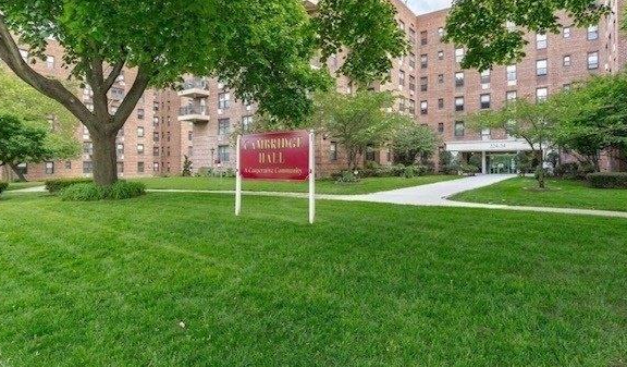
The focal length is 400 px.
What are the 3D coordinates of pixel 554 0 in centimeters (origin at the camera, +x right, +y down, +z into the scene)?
(472, -358, 788)

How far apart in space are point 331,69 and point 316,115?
10774 mm

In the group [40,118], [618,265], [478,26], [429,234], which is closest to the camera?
[618,265]

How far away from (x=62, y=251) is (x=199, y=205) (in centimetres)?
509

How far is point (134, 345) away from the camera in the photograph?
11.2 ft

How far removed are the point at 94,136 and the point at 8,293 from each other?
10477 mm

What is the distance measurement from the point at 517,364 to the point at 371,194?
551 inches

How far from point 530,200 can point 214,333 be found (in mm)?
12543

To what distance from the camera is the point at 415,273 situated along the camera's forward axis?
4.95 meters

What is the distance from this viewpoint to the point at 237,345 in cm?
335

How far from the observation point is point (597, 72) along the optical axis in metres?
38.8

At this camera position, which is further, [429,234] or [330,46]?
[330,46]

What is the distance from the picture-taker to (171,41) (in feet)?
21.5

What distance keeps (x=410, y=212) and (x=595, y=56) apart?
4047 cm

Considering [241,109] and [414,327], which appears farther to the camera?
[241,109]

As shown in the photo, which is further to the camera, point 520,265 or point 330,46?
point 330,46

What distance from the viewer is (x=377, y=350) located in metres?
3.21

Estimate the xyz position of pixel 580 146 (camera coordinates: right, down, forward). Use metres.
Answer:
(15.59, -2.16, 23.39)

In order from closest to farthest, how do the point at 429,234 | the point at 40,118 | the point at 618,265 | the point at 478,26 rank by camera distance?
the point at 618,265 < the point at 429,234 < the point at 478,26 < the point at 40,118

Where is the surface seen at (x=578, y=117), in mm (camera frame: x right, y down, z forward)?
(12762, -3196, 19318)

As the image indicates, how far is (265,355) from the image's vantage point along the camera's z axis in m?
3.18

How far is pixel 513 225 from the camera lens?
7.91 metres

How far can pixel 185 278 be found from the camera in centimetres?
501
